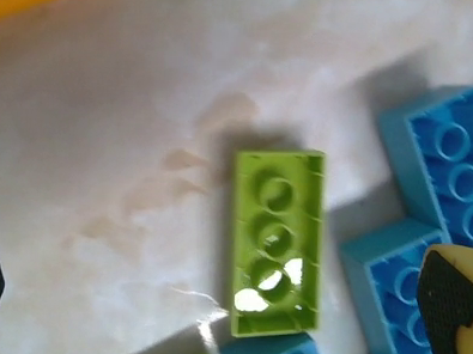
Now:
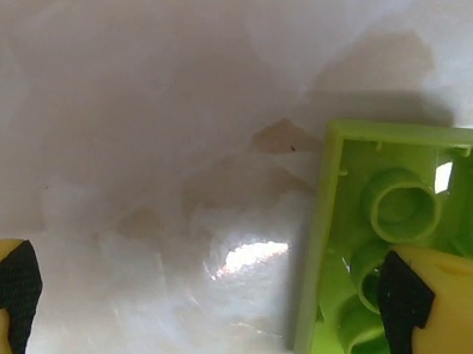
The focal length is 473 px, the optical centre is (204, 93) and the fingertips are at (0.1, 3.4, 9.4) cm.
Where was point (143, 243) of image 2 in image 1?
[101, 240]
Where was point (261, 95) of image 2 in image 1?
[165, 136]
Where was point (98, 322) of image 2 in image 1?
[74, 304]
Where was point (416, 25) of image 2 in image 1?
[243, 89]
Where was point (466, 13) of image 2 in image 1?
[268, 80]
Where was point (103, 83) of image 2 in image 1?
[69, 138]
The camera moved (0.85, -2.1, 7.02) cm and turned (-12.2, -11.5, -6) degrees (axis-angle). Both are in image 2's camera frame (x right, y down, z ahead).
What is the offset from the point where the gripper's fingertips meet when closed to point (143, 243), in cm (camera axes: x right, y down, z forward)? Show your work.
In image 1: (101, 240)
Lens distortion: small
With the camera's turn undone = (101, 240) rotated by (12.2, 11.5, 6) degrees = (191, 127)
Shift in y = 127 - 243 = -116 px
Pixels from centre = 127 - 93 = 34 px
Depth = (focal length × move down - pixels from centre × move ahead) / shift = (473 × (-2.1) - 34 × 7.02) / (-116) = (-993.3 - 238.68) / (-116) = -1231.98 / (-116) = 10.6 cm
Right of the camera = (x - centre x) × depth / focal length = (143 - 204) × 10.6 / 473 = -1.4 cm
Down from the camera = (y - centre y) × depth / focal length = (243 - 93) × 10.6 / 473 = 3.4 cm
From the fingertips = (right, down, depth) - fingertips = (-1.4, 3.4, 10.6) - (0.1, 3.4, 9.4) = (-1.5, 0.0, 1.2) cm
Between the fingers? maybe
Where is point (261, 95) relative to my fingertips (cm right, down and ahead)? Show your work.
In image 1: (165, 136)
Lens distortion: small
With the camera's turn undone = (165, 136) rotated by (12.2, 11.5, 6) degrees = (262, 35)
Shift in y = 35 - 95 = -60 px
Pixels from centre = 35 - 93 = -58 px
Depth = (focal length × move down - pixels from centre × move ahead) / shift = (473 × (-2.1) - (-58) × 7.02) / (-60) = (-993.3 - (-407.16)) / (-60) = -586.14 / (-60) = 9.8 cm
Right of the camera = (x - centre x) × depth / focal length = (261 - 204) × 9.8 / 473 = 1.2 cm
Down from the camera = (y - centre y) × depth / focal length = (95 - 93) × 9.8 / 473 = 0.0 cm
From the fingertips = (right, down, depth) - fingertips = (1.2, 0.0, 9.8) - (0.1, 3.4, 9.4) = (1.1, -3.4, 0.4) cm
Between the fingers? no
